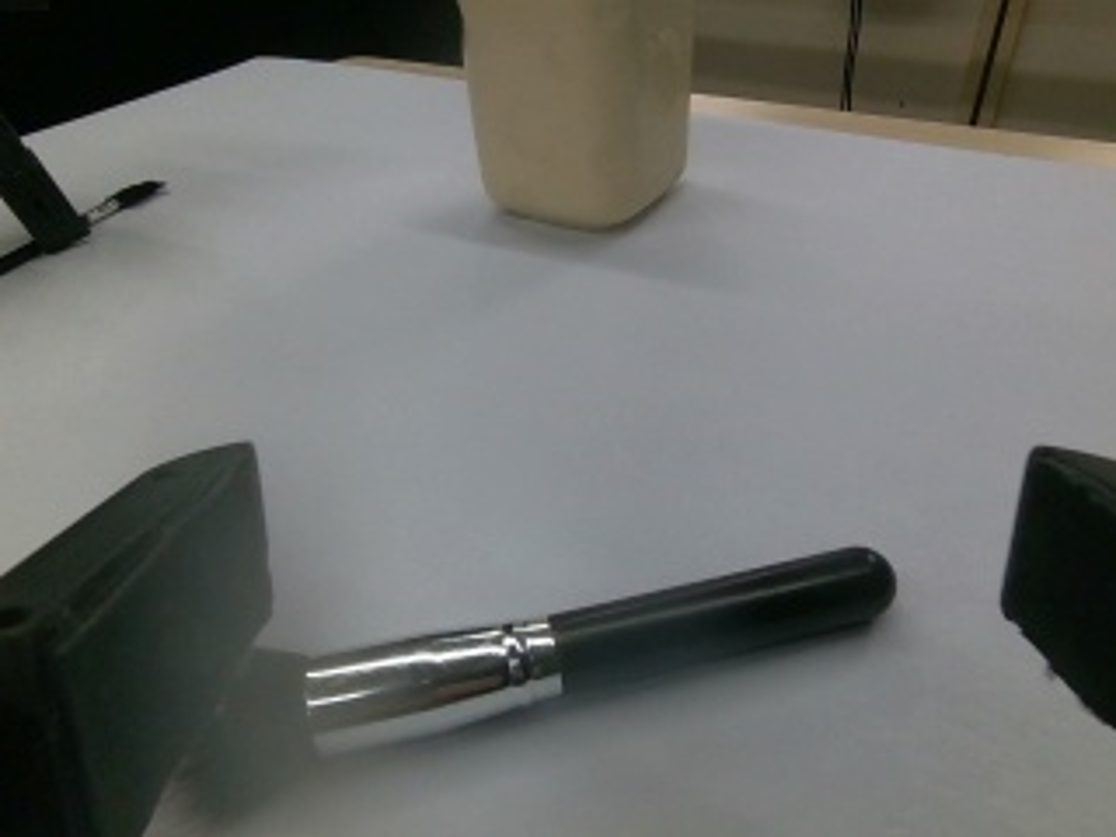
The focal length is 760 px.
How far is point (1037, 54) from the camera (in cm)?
124.7
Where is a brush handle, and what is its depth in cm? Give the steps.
Position in the image: (632, 636)
Opposite edges: (559, 654), (893, 579)
Size in pixels = √((893 - 559)² + (654 - 579)²) = 342 px
Physical size ≈ 7.6 cm
Depth = focal length × physical size / size in pixels = 760 × 7.6 / 342 = 16.9 cm
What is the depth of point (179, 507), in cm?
7.1
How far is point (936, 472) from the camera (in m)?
0.213
